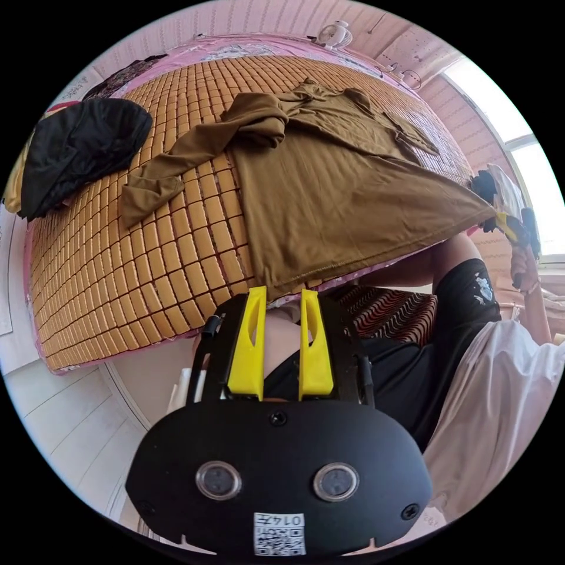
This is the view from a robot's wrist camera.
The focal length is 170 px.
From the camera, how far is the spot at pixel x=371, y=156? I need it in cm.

Maybe 24.4 centimeters.

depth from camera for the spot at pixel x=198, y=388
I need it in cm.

5.8 centimeters.

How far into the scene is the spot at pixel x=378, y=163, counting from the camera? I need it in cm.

Looks like 24.7 centimeters.

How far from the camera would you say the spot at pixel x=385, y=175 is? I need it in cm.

Around 24.8 centimeters.

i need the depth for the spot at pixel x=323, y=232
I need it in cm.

Its depth is about 21.8 centimeters.

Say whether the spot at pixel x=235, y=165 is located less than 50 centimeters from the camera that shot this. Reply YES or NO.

YES

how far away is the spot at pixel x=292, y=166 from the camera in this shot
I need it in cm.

Maybe 21.1 centimeters.

